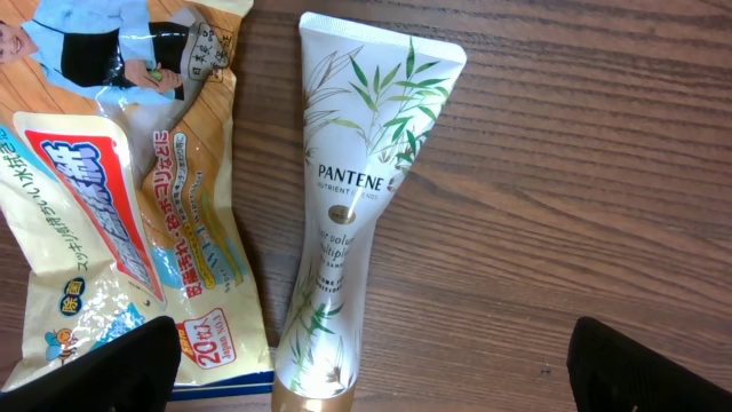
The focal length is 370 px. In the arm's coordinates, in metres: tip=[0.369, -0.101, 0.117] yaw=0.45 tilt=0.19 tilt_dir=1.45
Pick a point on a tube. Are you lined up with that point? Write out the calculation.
Tube: at (380, 73)
Going straight down, the gripper lands at: (348, 235)
Gap right in the image ≈ 0.015 m
Gap up in the image ≈ 0.068 m
Image right, in the arm's axes = (cos(yaw), sin(yaw)) = (cos(0.45), sin(0.45)) = (0.900, 0.435)
Image up, in the arm's axes = (-sin(yaw), cos(yaw)) = (-0.435, 0.900)
Move = gap right × image right + gap up × image up = 0.015 × (0.900, 0.435) + 0.068 × (-0.435, 0.900) = (-0.016, 0.068) m
Target = tip + move = (0.369, -0.101) + (-0.016, 0.068) = (0.353, -0.033) m
Length of the move = √((-0.016)² + 0.068²) = 0.070 m
Lined up (within 0.02 m)? 0.070 ≥ 0.02, so no
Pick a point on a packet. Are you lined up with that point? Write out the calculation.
Packet: at (118, 80)
Going straight down, the gripper lands at: (348, 235)
Gap right in the image ≈ -0.087 m
Gap up in the image ≈ 0.064 m
Image right, in the arm's axes = (cos(yaw), sin(yaw)) = (cos(0.45), sin(0.45)) = (0.900, 0.435)
Image up, in the arm's axes = (-sin(yaw), cos(yaw)) = (-0.435, 0.900)
Move = gap right × image right + gap up × image up = -0.087 × (0.900, 0.435) + 0.064 × (-0.435, 0.900) = (-0.106, 0.020) m
Target = tip + move = (0.369, -0.101) + (-0.106, 0.020) = (0.263, -0.081) m
Length of the move = √((-0.106)² + 0.020²) = 0.108 m
Lined up (within 0.02 m)? 0.108 ≥ 0.02, so no
